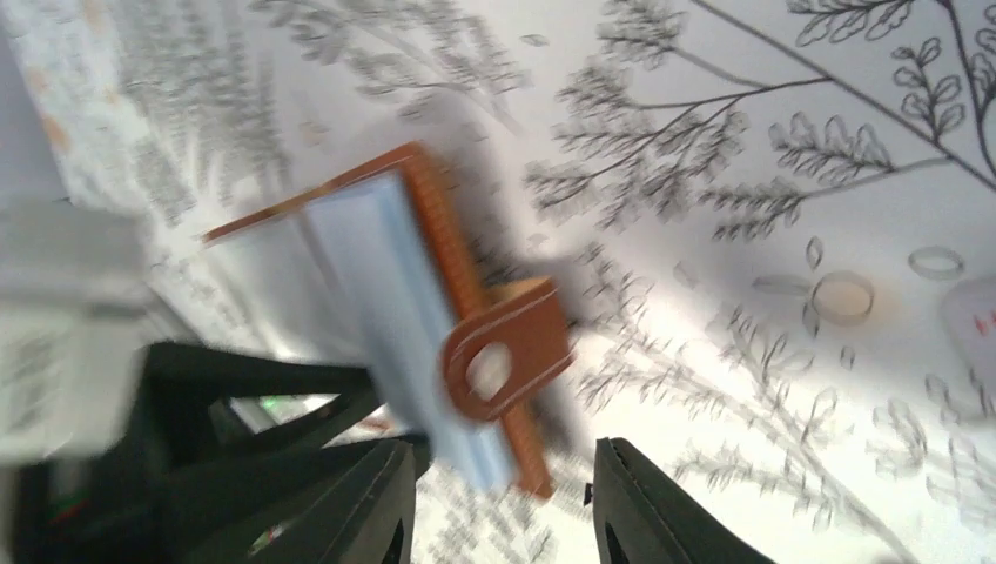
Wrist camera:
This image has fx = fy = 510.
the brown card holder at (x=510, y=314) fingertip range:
3.3 centimetres
